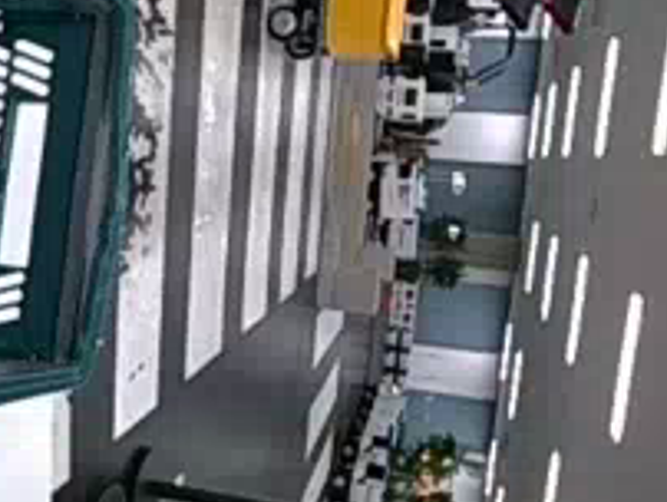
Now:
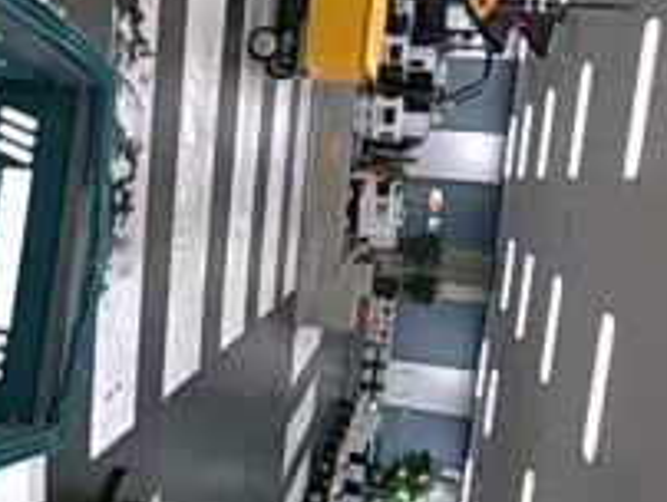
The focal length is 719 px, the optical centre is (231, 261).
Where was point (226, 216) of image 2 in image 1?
[247, 197]
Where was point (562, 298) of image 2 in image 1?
[589, 279]
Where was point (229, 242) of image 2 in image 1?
[250, 224]
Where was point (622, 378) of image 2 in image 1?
[651, 358]
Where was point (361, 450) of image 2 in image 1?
[384, 434]
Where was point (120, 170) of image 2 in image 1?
[140, 149]
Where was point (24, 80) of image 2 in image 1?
[39, 10]
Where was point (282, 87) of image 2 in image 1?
[302, 67]
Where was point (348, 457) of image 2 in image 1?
[371, 441]
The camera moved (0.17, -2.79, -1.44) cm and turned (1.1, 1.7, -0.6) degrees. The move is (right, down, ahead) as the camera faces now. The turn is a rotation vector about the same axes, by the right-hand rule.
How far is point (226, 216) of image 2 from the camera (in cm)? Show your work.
Same point in image 1: (247, 197)
Lens distortion: small
Without the rotation = (247, 197) rotated by (-1.1, -1.7, 0.6) degrees = (226, 211)
Parallax in y = 211 - 216 = -5 px, too small to triangulate
Depth: about 400.4 cm
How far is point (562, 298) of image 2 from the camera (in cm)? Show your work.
Same point in image 1: (589, 279)
Lens distortion: small
Without the rotation = (589, 279) rotated by (-1.1, -1.7, 0.6) degrees = (563, 296)
Parallax in y = 296 - 298 = -2 px, too small to triangulate
Depth: about 776.7 cm
